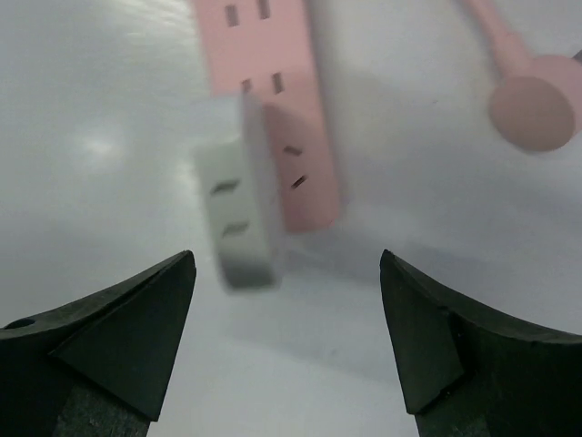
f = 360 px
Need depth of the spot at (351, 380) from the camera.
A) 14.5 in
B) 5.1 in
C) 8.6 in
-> C
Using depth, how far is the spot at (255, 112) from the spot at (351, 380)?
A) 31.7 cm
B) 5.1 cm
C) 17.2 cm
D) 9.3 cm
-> C
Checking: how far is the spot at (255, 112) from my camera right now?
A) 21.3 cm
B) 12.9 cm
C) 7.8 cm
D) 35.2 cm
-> B
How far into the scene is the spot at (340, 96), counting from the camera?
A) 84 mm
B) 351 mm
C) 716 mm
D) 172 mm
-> D
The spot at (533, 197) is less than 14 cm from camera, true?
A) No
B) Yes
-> A
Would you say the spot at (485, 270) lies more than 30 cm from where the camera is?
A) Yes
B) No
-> B
